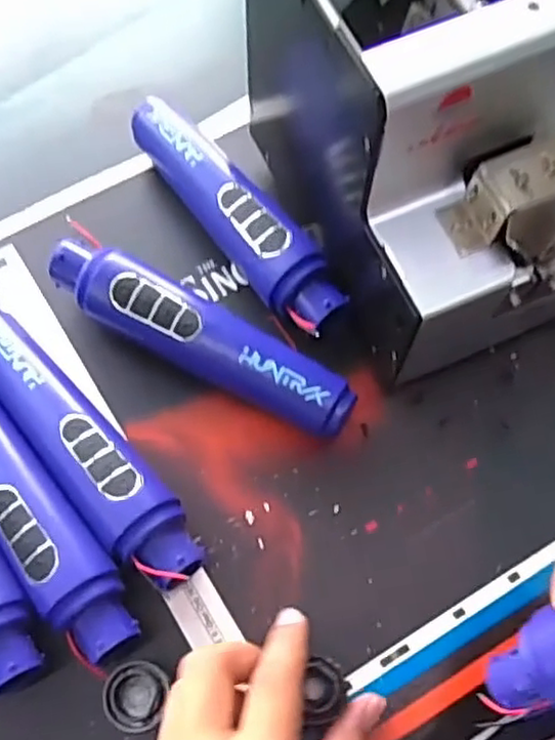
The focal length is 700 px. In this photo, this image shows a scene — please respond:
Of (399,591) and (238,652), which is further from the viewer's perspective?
(399,591)

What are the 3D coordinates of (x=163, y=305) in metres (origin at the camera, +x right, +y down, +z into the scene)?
(-0.057, -0.031, 0.356)

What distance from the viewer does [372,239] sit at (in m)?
0.325

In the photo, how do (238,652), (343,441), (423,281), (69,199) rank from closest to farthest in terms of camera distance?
(238,652) < (423,281) < (343,441) < (69,199)

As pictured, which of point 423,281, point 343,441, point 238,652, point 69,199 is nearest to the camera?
point 238,652

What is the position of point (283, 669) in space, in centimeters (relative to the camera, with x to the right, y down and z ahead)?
(0.2, 12.1, 26.7)

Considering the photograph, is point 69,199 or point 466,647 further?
point 69,199

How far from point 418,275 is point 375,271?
0.025 m

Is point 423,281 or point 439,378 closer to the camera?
point 423,281

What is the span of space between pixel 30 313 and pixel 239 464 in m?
0.148

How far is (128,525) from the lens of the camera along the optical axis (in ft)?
1.020

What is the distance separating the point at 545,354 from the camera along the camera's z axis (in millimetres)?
386

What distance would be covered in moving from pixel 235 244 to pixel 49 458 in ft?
0.493

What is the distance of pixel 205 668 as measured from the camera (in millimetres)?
271

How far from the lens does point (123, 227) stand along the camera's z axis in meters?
0.430

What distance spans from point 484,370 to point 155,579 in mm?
208

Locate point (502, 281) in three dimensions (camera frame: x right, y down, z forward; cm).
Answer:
(9.9, -3.8, 31.8)

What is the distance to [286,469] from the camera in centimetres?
35.8

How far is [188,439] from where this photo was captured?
1.201 feet

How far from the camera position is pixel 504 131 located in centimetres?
34.0

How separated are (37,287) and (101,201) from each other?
0.068 meters

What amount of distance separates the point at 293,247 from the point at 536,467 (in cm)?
17.0

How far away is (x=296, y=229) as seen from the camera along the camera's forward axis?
14.78 inches
